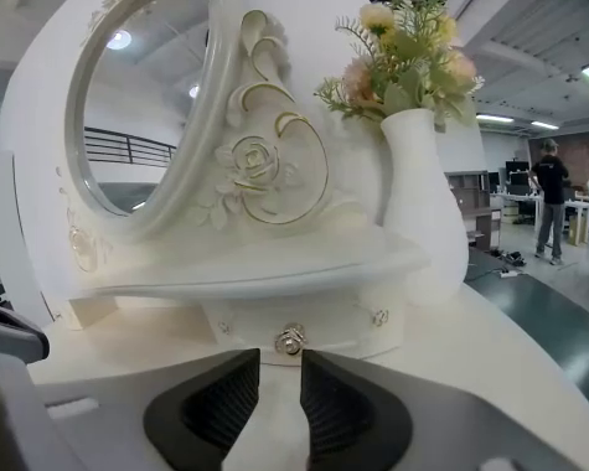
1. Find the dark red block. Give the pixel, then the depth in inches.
I can't tell, because I don't see any dark red block.
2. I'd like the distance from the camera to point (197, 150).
9.0 inches.
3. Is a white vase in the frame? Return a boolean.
true
